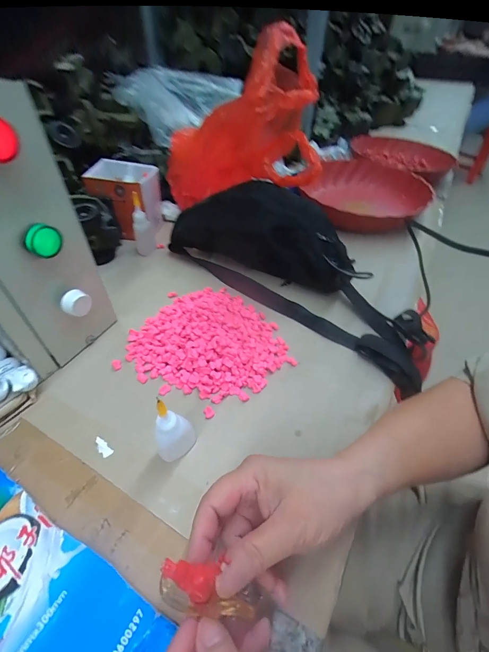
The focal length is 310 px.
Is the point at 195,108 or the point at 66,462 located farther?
the point at 195,108

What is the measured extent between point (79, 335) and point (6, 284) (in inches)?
4.09

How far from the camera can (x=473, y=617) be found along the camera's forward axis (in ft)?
0.749

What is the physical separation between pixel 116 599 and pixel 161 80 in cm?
69.8

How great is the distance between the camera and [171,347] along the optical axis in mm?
350

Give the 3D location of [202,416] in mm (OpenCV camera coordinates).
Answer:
(-41, 90, 308)

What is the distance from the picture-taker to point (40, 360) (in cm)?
32.0

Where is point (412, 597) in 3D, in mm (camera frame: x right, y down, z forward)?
(170, 276, 315)

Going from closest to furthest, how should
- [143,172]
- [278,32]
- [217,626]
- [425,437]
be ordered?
[217,626], [425,437], [278,32], [143,172]

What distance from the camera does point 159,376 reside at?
33.9 centimetres

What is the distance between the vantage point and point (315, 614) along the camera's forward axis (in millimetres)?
219

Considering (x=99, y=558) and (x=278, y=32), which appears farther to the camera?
(x=278, y=32)

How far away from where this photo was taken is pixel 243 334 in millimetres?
353

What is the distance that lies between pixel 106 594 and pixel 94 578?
0.014 m

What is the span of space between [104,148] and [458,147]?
189.5 cm

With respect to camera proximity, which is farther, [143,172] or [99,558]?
[143,172]

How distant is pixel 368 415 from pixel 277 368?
0.345 ft

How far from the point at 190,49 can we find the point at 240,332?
2.799ft

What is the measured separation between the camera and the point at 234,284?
0.445 meters

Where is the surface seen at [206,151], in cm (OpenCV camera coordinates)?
(-5.8, -26.5, 47.2)

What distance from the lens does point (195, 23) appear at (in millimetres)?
837

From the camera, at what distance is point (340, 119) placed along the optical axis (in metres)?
0.939

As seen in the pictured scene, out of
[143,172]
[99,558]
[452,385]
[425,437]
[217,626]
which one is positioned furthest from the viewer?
[143,172]
